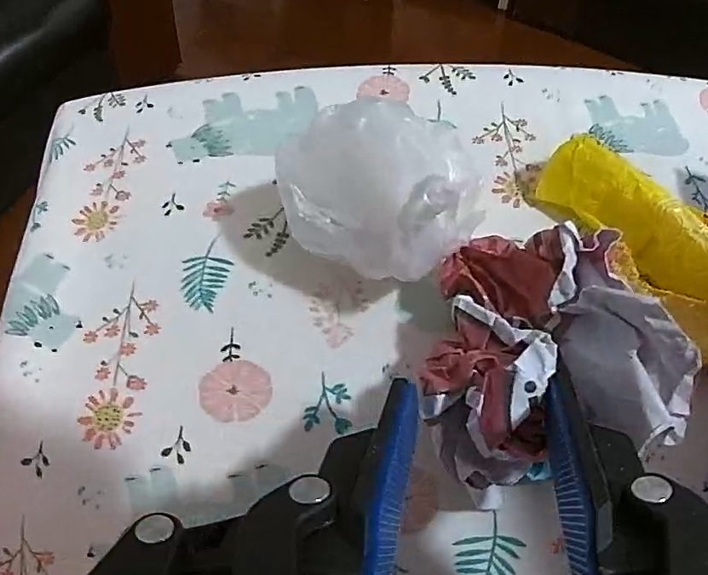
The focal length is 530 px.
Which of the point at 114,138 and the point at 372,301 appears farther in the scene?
the point at 114,138

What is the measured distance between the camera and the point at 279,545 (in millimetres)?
70

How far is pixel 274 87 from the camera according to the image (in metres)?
0.23

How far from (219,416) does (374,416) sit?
4.7 cm

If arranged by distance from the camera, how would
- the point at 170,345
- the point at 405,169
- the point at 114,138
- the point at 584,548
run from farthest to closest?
the point at 114,138 → the point at 170,345 → the point at 405,169 → the point at 584,548

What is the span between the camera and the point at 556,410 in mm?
100

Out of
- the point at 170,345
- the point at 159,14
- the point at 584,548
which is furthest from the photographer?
the point at 159,14

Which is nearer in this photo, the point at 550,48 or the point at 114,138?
the point at 114,138

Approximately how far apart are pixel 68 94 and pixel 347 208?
1.01 metres

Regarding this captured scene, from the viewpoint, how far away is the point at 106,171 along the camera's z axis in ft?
0.68

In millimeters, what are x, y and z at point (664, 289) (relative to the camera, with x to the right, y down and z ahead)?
(109, 2, 163)

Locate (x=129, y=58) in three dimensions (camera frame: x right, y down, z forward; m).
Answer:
(-0.509, -0.468, 0.982)

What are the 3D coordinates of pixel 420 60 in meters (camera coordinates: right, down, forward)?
(0.139, -0.530, 1.145)

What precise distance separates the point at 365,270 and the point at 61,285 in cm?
11.7

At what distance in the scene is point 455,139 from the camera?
149mm

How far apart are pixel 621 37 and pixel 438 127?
126.4cm

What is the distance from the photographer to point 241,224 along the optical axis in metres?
0.19

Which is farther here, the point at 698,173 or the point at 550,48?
the point at 550,48

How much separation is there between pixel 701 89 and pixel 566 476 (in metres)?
0.26

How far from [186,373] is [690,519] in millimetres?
143

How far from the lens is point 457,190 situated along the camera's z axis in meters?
0.14

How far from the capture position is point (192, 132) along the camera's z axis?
0.22 m

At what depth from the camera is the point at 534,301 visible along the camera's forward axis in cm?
13.3
